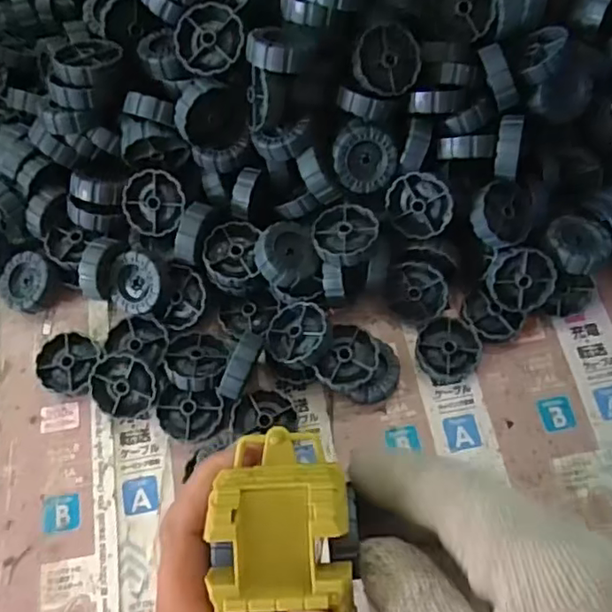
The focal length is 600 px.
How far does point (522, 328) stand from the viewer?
1.256 ft

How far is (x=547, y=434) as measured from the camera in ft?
1.179

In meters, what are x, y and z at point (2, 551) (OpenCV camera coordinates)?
(-0.169, 0.136, 0.335)

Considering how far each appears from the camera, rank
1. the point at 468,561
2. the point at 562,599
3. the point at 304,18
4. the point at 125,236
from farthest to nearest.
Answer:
the point at 125,236, the point at 304,18, the point at 468,561, the point at 562,599

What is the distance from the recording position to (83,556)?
0.333 metres

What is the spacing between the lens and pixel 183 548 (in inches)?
9.53

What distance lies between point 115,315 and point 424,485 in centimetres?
23.8

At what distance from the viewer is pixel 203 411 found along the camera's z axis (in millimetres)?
355

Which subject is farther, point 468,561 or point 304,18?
point 304,18

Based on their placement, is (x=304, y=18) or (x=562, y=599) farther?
(x=304, y=18)

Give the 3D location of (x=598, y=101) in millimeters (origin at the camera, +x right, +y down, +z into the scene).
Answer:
(181, -127, 373)

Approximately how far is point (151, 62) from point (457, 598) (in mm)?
319

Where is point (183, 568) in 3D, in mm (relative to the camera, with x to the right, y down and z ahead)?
(-49, 104, 239)

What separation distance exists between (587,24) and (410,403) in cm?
25.2

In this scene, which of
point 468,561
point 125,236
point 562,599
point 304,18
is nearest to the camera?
point 562,599

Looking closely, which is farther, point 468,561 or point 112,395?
point 112,395

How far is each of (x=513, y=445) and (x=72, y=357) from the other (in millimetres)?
269

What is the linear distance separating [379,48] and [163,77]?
12.9 centimetres

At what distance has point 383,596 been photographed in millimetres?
226

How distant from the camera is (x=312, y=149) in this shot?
35.4 cm

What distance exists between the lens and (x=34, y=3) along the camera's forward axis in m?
0.405

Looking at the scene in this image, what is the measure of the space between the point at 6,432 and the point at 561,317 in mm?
350

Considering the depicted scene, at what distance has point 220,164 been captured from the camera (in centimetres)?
36.3
